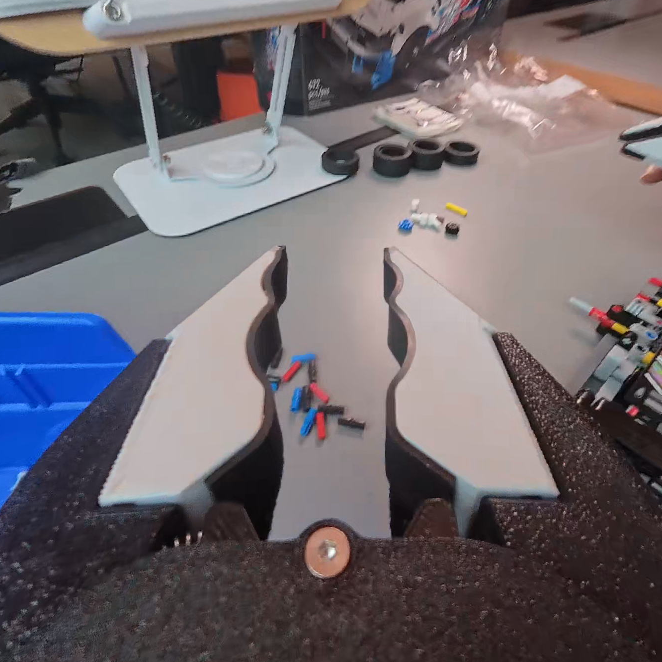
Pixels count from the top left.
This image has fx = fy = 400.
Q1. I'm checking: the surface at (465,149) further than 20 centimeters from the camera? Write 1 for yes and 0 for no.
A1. 1

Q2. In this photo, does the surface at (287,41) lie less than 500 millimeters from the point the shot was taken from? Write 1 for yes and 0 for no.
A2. 1

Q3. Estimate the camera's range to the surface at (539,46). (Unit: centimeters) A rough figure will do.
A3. 68 centimeters

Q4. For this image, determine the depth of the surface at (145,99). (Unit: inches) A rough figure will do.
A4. 13 inches

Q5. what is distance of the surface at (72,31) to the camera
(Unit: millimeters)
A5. 251 millimeters

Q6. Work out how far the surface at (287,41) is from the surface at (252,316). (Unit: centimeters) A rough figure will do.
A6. 39 centimeters

